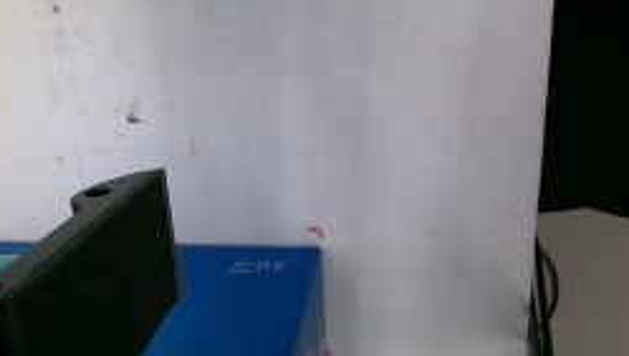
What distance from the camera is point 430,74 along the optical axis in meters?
0.329

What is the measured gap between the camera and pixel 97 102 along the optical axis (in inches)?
14.21

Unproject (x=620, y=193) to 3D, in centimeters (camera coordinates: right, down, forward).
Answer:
(24.0, 1.2, 40.3)

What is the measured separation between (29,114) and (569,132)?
0.379 metres

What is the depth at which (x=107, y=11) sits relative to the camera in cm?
34.3

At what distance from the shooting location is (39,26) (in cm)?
35.1

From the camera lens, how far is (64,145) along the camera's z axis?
37.3cm

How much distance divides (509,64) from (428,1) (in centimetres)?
6.2

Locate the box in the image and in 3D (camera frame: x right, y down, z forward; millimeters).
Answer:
(231,334), at (-41, 78, 282)

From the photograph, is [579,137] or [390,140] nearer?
[390,140]

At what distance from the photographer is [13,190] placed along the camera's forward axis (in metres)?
0.388

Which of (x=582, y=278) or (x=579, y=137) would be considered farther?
(x=582, y=278)

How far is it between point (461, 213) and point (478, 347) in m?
0.106

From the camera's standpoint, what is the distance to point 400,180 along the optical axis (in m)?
0.352

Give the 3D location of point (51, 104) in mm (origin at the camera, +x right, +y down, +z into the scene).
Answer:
(-162, -46, 365)

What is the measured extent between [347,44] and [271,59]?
47 mm

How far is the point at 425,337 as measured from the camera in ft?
1.267

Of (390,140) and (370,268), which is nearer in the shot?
(390,140)
